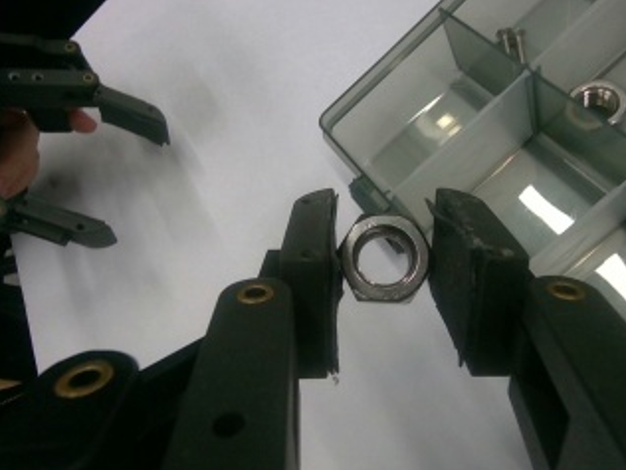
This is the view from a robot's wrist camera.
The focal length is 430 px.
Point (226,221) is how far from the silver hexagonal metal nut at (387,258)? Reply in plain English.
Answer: It comes to 3.9 in.
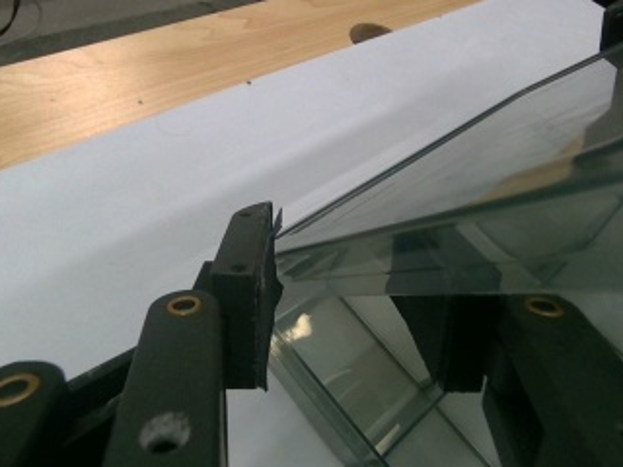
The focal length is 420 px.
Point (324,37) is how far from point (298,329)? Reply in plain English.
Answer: It comes to 10.3 in.
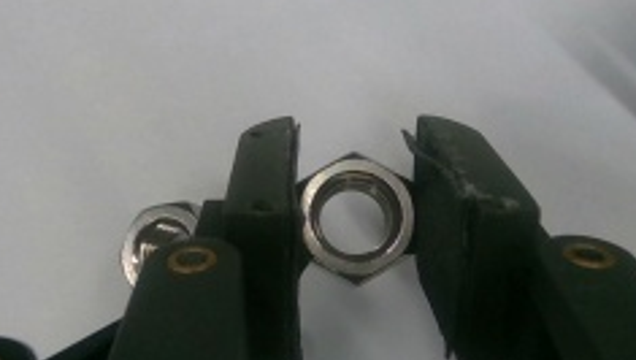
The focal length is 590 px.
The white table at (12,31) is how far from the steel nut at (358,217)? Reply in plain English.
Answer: It comes to 4.8 in.
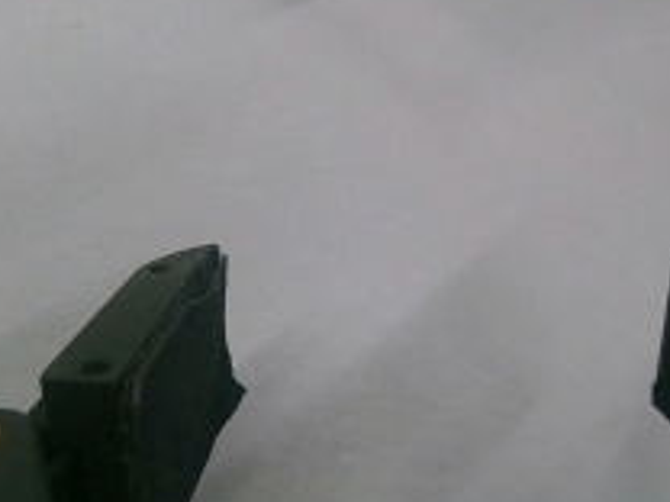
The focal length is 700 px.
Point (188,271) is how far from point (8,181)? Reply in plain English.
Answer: It comes to 2.6 in.
